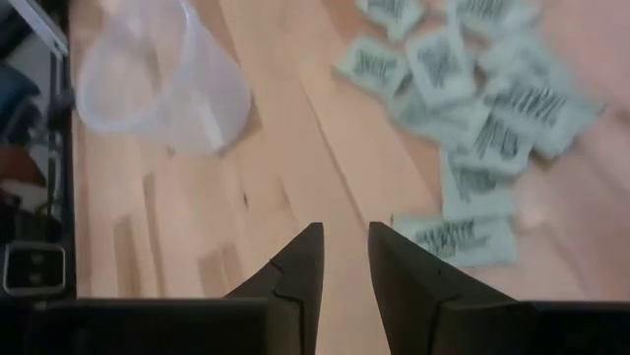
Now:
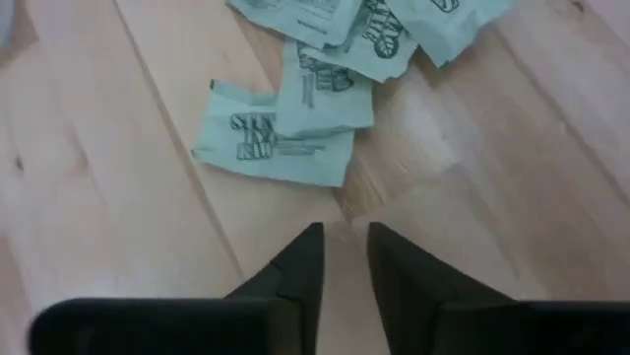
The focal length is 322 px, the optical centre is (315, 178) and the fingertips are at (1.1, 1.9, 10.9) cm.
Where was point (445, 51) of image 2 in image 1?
[552, 150]
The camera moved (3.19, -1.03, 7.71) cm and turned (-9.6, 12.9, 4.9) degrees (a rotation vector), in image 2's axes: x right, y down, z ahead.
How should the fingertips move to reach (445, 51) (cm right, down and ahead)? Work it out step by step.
In image 1: (552, 150)
Lens distortion: small
Without the rotation = (552, 150) rotated by (9.6, -12.9, -4.9) degrees = (455, 86)
Shift in y = 86 - 51 = 35 px
Pixels from centre = 86 - 178 = -92 px
Depth = (focal length × move down - pixels from centre × move ahead) / shift = (322 × (-1.03) - (-92) × 7.71) / 35 = (-331.66 - (-709.32)) / 35 = 377.66 / 35 = 10.8 cm
Right of the camera = (x - centre x) × depth / focal length = (445 - 315) × 10.8 / 322 = 4.4 cm
Down from the camera = (y - centre y) × depth / focal length = (51 - 178) × 10.8 / 322 = -4.3 cm
Offset = (right, down, depth) - fingertips = (4.4, -4.3, 10.8) - (1.1, 1.9, 10.9) = (3.3, -6.2, -0.1) cm
Would the fingertips close on that exact spot? no
